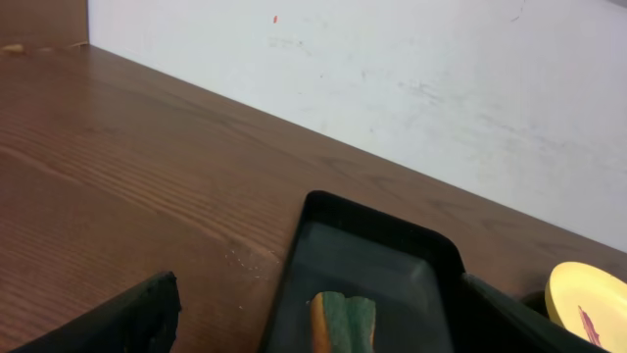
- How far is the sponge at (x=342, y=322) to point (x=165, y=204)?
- It comes to 217 mm.
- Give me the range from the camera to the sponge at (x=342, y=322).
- It's 248 mm away.
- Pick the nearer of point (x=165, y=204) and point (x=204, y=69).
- Point (x=165, y=204) is closer.
